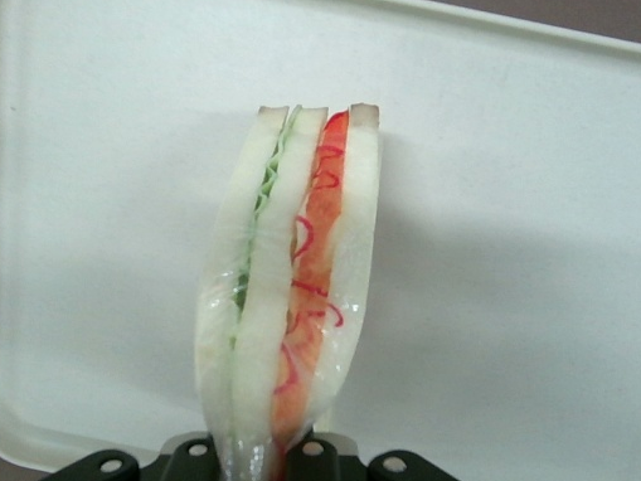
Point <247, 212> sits 16 cm from the camera.
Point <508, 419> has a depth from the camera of 25 cm.
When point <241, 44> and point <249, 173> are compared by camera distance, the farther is point <241, 44>.
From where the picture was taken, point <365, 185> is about 16 cm away.
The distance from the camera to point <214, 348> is 14 cm.
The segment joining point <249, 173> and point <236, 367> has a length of 7 cm.
